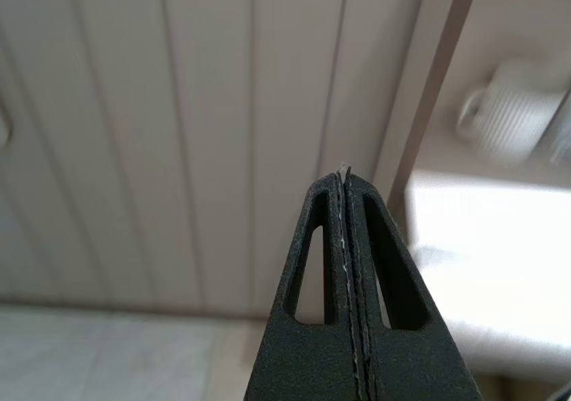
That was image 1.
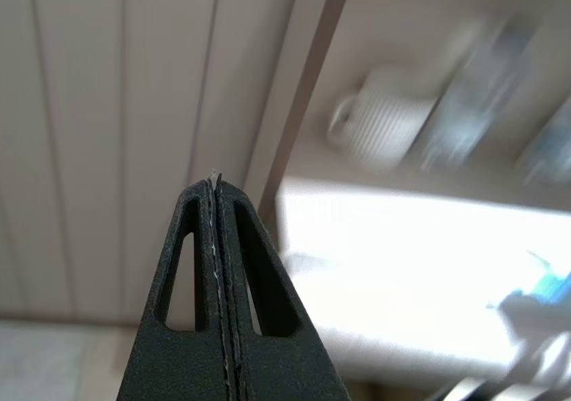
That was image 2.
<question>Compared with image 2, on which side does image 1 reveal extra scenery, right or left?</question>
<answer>left</answer>
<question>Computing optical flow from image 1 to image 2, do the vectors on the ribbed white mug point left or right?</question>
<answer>left</answer>
